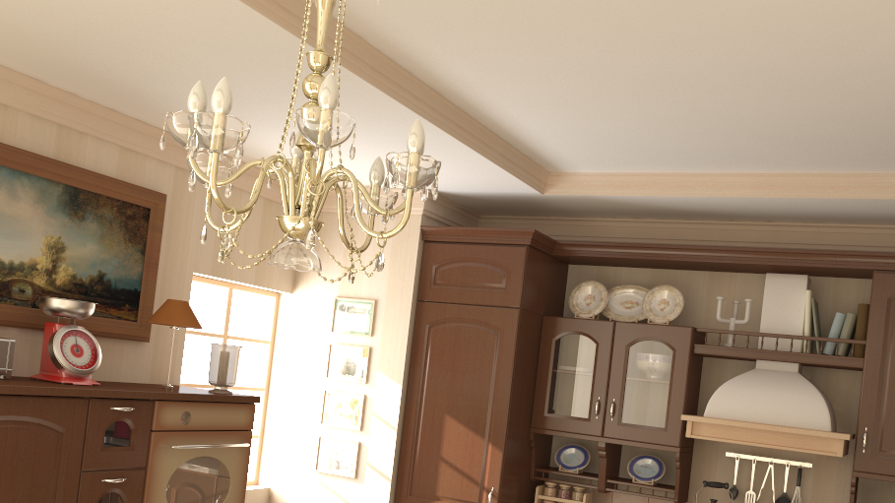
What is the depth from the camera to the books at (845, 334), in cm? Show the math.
Opposite edges: (852, 313), (841, 356)
True span parallel to the image plane ≈ 21.3 cm
Span in the image = √((852 - 841)² + (356 - 313)²) = 44 px
Focal length ≈ 870 px
Distance = focal length × true span / span in the image = 870 × 21.3 / 44 = 421.2 cm
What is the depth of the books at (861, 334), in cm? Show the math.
Opposite edges: (863, 303), (857, 357)
True span parallel to the image plane ≈ 26.1 cm
Span in the image = √((863 - 857)² + (357 - 303)²) = 54 px
Distance = focal length × true span / span in the image = 870 × 26.1 / 54 = 420.5 cm
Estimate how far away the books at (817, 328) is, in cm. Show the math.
Opposite edges: (815, 299), (818, 353)
True span parallel to the image plane ≈ 26.5 cm
Span in the image = √((818 - 815)² + (353 - 299)²) = 54 px
Distance = focal length × true span / span in the image = 870 × 26.5 / 54 = 426.9 cm
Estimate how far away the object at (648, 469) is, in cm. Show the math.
Opposite edges: (627, 469), (665, 469)
True span parallel to the image plane ≈ 19.7 cm
Span in the image = 665 - 627 = 38 px
Distance = focal length × true span / span in the image = 870 × 19.7 / 38 = 451.0 cm
